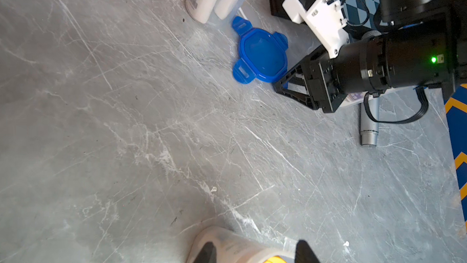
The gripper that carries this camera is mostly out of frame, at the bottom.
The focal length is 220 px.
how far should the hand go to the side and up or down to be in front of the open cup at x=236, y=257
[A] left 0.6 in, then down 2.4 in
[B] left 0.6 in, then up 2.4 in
[A]
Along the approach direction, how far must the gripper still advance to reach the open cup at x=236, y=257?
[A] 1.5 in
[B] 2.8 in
[A]
